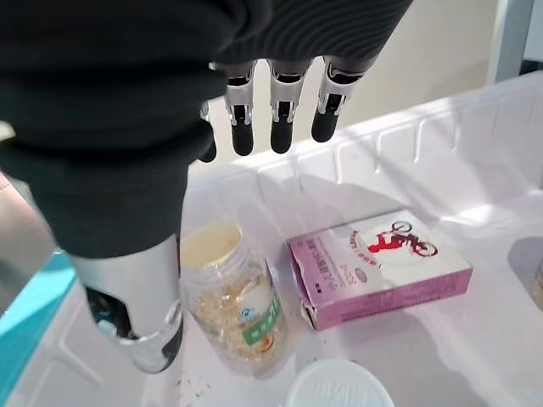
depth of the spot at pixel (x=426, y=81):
44.8 cm.
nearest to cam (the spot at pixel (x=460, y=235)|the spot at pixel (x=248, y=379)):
The spot at pixel (x=248, y=379).
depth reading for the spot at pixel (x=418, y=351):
15.5 cm.
